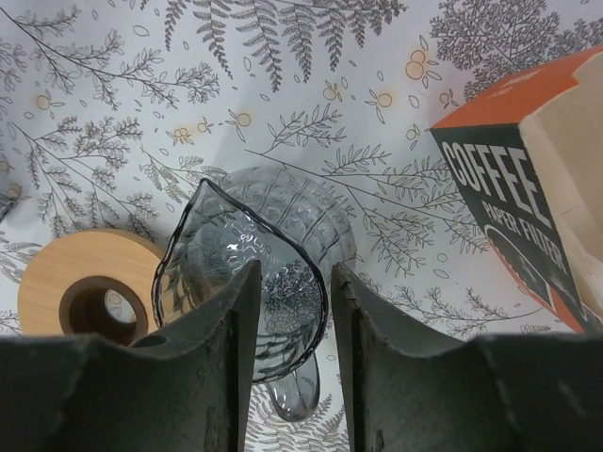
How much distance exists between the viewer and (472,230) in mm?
238

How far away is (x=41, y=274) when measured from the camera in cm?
23.8

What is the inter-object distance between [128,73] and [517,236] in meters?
0.240

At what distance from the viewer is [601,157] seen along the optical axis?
102 mm

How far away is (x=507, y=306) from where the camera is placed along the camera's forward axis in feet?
0.808

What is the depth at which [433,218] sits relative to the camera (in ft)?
0.780

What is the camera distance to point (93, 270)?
235 millimetres

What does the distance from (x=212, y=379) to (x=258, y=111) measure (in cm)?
19.7

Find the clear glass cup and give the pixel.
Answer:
[254,234]

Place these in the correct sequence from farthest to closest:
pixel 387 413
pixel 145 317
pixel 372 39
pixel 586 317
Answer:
pixel 145 317 → pixel 372 39 → pixel 586 317 → pixel 387 413

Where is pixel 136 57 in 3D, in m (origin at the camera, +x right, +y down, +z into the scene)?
(-0.103, -0.107, 0.231)

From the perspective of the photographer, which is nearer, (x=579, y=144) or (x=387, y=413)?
(x=387, y=413)

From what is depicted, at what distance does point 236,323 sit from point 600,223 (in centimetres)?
10.8

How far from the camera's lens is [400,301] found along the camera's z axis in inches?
9.88

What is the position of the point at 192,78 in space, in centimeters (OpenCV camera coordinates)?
(-6.7, -9.3, 23.1)

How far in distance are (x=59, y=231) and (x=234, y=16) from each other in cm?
18.8

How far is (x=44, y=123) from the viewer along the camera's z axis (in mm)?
244

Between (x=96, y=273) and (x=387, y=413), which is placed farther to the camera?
(x=96, y=273)
